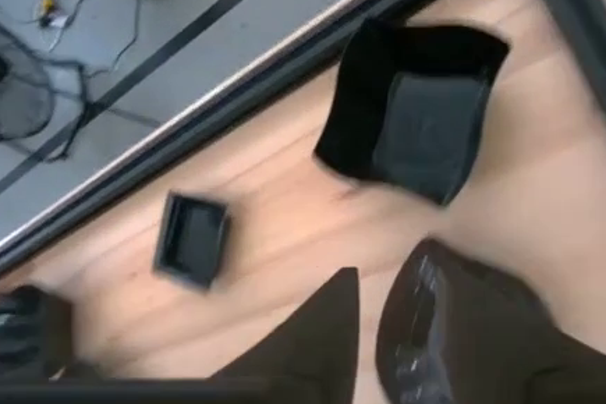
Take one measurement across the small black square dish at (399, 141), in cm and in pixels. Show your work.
True size ≈ 8.6 cm
Edges: (387, 183), (433, 26)
Size in the image = √((433 − 387)² + (183 − 26)²) = 164 px
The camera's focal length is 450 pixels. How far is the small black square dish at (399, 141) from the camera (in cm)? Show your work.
Distance = focal length × true size / size in the image = 450 × 8.6 / 164 = 23.6 cm
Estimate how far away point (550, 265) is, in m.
0.214
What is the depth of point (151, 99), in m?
1.730
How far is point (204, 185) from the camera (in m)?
0.332
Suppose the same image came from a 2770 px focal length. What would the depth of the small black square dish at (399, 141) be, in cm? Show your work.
Distance = focal length × true size / size in the image = 2770 × 8.6 / 164 = 145.3 cm
